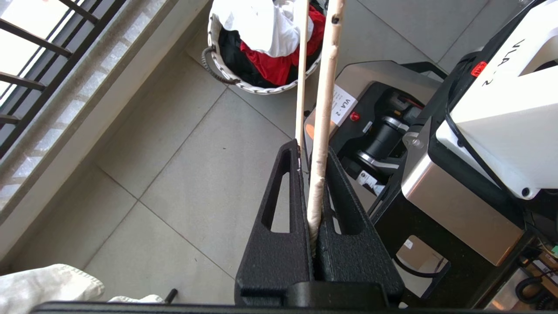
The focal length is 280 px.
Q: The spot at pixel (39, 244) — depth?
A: Roughly 1.183 meters from the viewpoint.
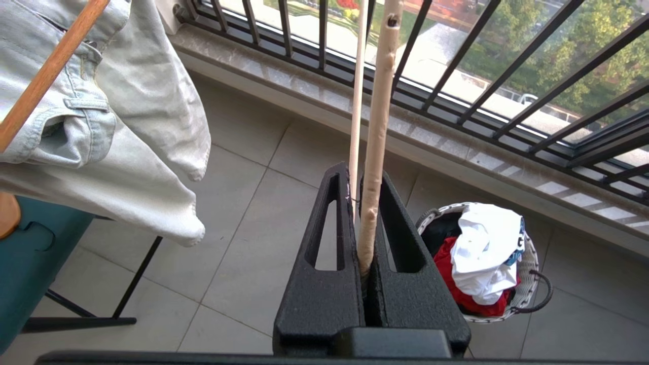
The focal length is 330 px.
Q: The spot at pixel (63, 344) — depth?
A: Roughly 1.244 meters from the viewpoint.
